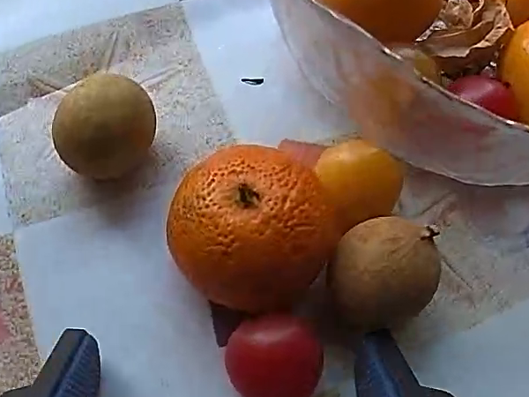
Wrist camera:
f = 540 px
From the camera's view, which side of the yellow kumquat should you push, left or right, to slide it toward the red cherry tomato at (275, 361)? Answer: Right
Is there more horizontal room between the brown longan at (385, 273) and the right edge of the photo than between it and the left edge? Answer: No
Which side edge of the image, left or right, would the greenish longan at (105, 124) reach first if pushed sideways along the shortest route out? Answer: Left
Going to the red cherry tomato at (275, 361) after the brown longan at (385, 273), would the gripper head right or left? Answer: Left
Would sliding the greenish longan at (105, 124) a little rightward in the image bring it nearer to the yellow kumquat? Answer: Yes
